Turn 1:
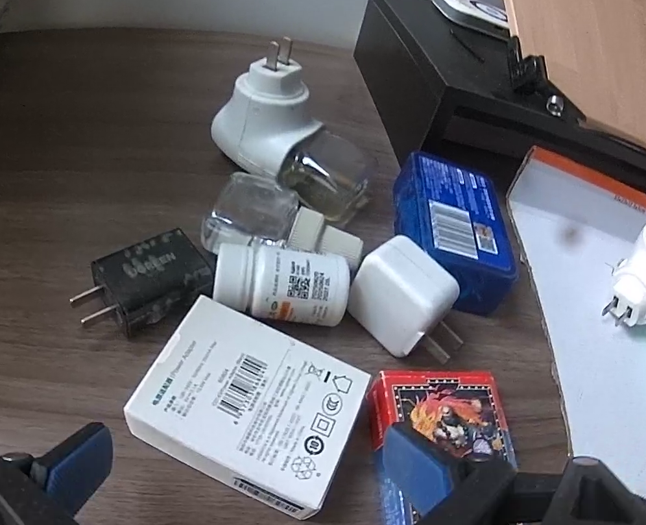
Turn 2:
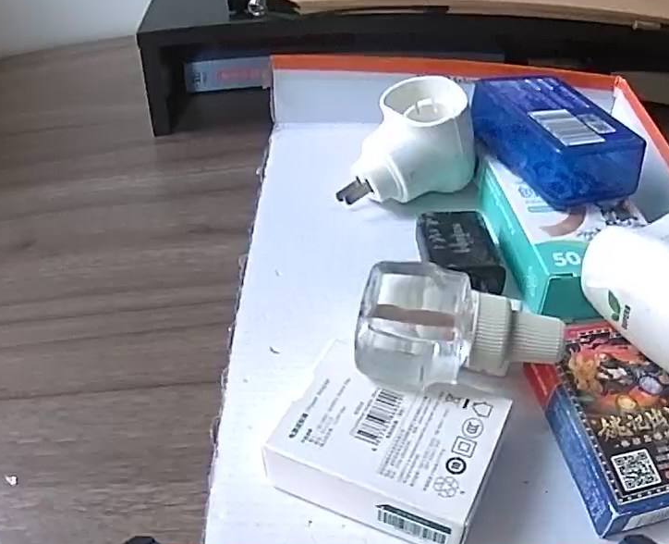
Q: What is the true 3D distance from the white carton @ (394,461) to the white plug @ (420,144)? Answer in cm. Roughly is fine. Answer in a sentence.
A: The distance of the white carton @ (394,461) from the white plug @ (420,144) is about 18 cm.
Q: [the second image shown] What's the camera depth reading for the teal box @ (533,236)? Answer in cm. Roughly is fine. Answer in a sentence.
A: The teal box @ (533,236) lies at roughly 31 cm from the camera.
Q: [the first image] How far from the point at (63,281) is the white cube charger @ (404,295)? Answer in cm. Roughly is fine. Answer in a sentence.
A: The white cube charger @ (404,295) and the point at (63,281) sit about 16 cm from each other.
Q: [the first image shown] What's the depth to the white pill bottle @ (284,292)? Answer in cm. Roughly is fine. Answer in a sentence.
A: The white pill bottle @ (284,292) lies at roughly 20 cm from the camera.
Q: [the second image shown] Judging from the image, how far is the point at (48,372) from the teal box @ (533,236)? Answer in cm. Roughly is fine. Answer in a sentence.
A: The distance separating the point at (48,372) and the teal box @ (533,236) is roughly 23 cm.
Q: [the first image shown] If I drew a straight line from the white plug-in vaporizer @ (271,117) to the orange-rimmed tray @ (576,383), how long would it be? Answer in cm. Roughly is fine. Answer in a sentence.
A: The white plug-in vaporizer @ (271,117) and the orange-rimmed tray @ (576,383) sit about 23 cm from each other.
